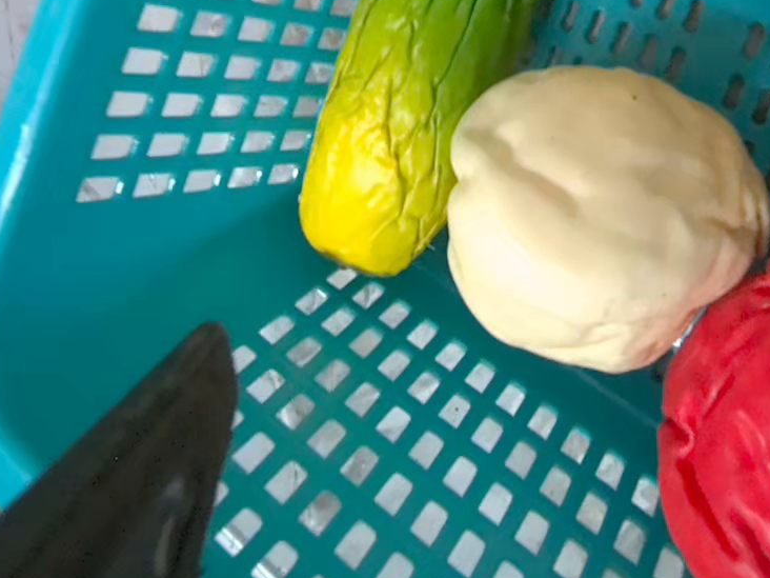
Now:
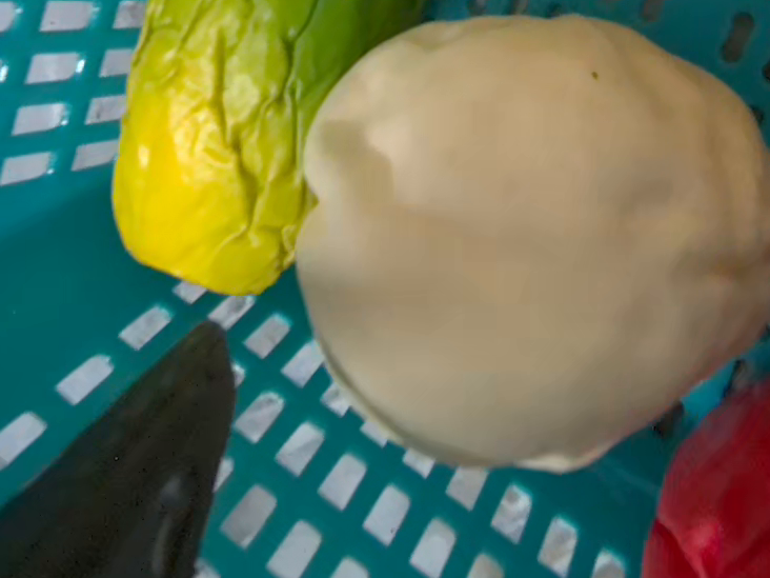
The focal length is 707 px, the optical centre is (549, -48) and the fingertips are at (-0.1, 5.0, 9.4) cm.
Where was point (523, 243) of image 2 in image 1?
[594, 195]
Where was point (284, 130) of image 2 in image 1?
[429, 144]
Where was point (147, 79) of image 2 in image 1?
[338, 111]
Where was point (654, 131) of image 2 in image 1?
[673, 132]
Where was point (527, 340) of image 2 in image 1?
[595, 261]
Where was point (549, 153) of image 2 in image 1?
[609, 139]
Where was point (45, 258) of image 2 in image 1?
[250, 245]
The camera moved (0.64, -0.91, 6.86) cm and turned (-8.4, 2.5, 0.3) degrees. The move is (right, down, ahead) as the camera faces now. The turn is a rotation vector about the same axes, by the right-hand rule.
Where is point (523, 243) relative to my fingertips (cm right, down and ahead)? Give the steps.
In image 1: (594, 195)
Lens distortion: small
Without the rotation = (594, 195) rotated by (8.4, -2.5, -0.3) degrees = (563, 83)
Shift in y = 83 - 243 = -160 px
Pixels from centre = 83 - (-48) = 131 px
Depth = (focal length * move down - pixels from centre * move ahead) / shift = (707 * (-0.91) - 131 * 6.86) / (-160) = (-643.37 - 898.66) / (-160) = -1542.03 / (-160) = 9.6 cm
Right of the camera ≈ -0.3 cm
Down from the camera ≈ 3.7 cm
From the fingertips = (right, down, depth) - fingertips = (-0.3, 3.7, 9.6) - (-0.1, 5.0, 9.4) = (-0.2, -1.3, 0.2) cm
If I closed now, would that point be between the fingertips? maybe
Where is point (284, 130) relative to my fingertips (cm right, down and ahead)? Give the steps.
In image 1: (429, 144)
Lens distortion: small
Without the rotation = (429, 144) rotated by (8.4, -2.5, -0.3) degrees = (402, 38)
Shift in x = 402 - 284 = 118 px
Pixels from centre = 402 - 549 = -147 px
Depth = (focal length * move right - pixels from centre * move ahead) / shift = (707 * 0.64 - (-147) * 6.86) / 118 = (452.48 - (-1008.42)) / 118 = 1460.9 / 118 = 12.4 cm
Right of the camera ≈ -4.6 cm
Down from the camera ≈ 2.9 cm
From the fingertips = (right, down, depth) - fingertips = (-4.6, 2.9, 12.4) - (-0.1, 5.0, 9.4) = (-4.5, -2.1, 3.0) cm
If I closed now, would that point be between the fingertips? no
